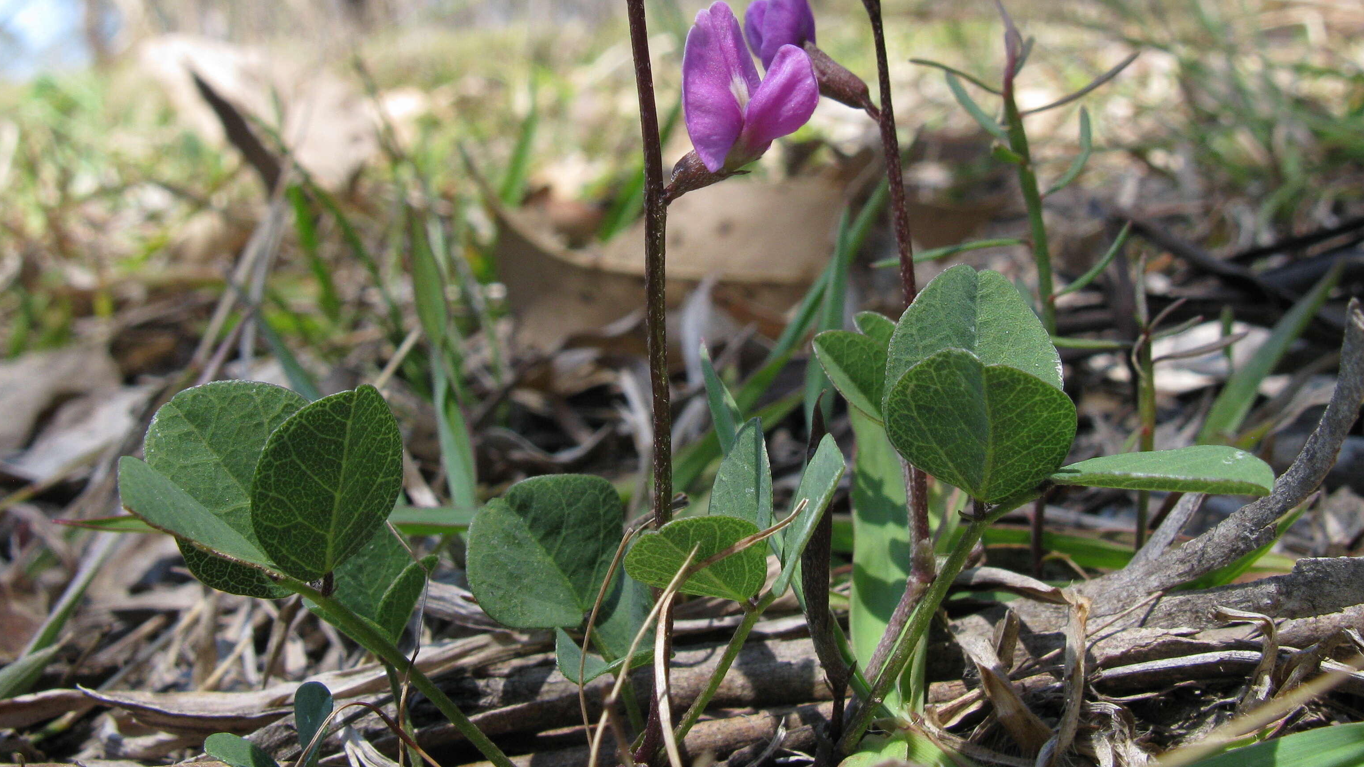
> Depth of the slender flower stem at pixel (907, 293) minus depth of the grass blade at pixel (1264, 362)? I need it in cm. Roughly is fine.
-4 centimeters.
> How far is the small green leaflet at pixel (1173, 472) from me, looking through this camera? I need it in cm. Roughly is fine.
10 centimeters.
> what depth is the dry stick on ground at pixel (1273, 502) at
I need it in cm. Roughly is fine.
11 centimeters.
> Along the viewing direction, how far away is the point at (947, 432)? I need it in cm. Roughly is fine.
9 centimeters.
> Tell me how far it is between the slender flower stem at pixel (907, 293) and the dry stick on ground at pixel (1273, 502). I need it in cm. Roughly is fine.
3 centimeters.
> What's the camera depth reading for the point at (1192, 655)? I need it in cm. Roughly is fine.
11 centimeters.
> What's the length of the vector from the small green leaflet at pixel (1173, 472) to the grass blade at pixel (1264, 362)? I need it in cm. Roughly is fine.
6 centimeters.
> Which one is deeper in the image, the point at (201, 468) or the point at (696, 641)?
The point at (696, 641).
